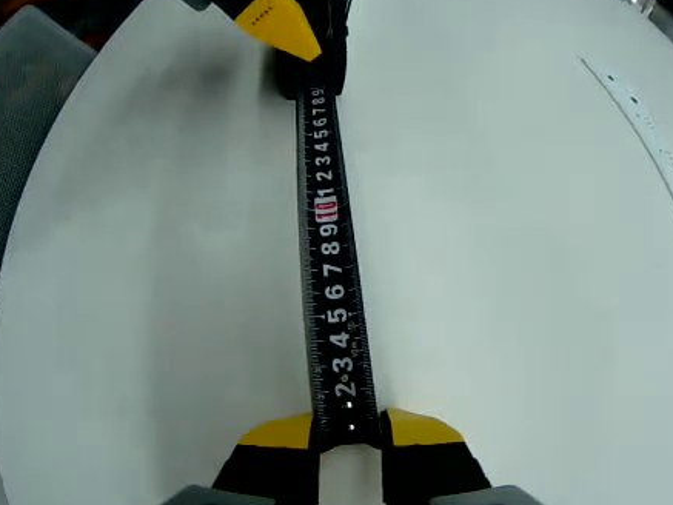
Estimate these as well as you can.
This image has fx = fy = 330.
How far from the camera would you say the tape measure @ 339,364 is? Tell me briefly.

From where the picture was taken, the tape measure @ 339,364 is about 4.7in away.

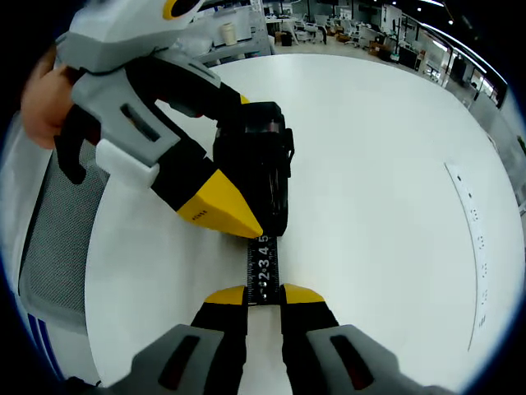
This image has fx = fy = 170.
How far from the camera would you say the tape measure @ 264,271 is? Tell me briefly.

From where the picture was taken, the tape measure @ 264,271 is about 4.5in away.

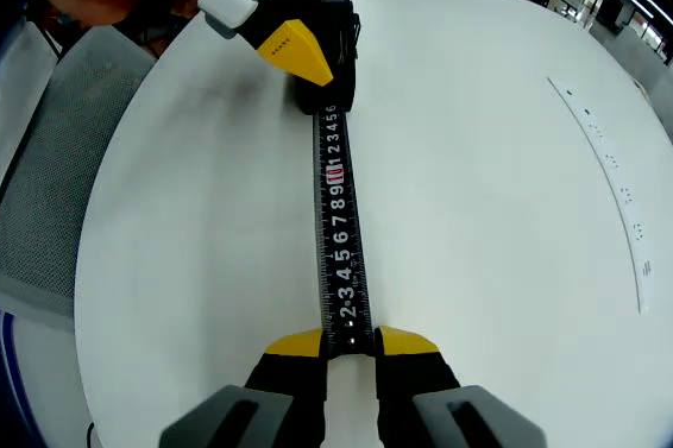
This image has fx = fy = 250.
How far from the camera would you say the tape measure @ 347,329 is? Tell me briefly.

From where the picture was taken, the tape measure @ 347,329 is about 4.4in away.

